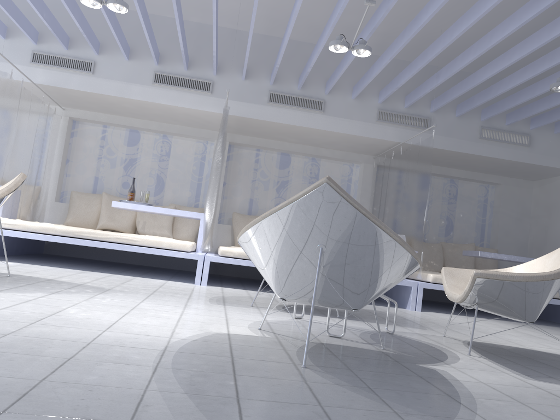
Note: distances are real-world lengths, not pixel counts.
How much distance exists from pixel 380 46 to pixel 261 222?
14.9 ft

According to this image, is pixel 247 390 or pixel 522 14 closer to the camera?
pixel 247 390

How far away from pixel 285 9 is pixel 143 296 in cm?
359

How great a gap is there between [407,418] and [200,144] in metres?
6.06

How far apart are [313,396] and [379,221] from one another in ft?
2.59

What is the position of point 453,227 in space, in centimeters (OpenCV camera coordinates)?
(268, 27, 747)

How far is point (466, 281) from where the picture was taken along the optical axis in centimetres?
332

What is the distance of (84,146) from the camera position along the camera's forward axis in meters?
6.83

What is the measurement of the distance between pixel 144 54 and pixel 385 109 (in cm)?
306

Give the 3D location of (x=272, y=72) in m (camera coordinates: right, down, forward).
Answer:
(-0.09, -1.66, 5.84)

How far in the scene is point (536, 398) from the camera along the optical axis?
1.85m

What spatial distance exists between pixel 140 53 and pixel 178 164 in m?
1.70

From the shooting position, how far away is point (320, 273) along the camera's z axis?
210cm

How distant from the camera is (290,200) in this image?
2.01 meters

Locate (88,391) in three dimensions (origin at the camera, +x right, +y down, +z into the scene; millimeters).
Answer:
(-504, 478, 1275)

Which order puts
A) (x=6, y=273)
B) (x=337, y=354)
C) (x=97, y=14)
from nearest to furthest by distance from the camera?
(x=337, y=354)
(x=6, y=273)
(x=97, y=14)

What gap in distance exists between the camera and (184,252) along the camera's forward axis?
187 inches

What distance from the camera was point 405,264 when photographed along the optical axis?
2126 millimetres

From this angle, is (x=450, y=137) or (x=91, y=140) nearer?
(x=450, y=137)

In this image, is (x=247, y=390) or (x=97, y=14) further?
(x=97, y=14)

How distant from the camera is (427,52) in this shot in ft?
15.6

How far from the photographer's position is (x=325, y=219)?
199cm

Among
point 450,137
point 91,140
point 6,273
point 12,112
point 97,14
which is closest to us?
point 6,273
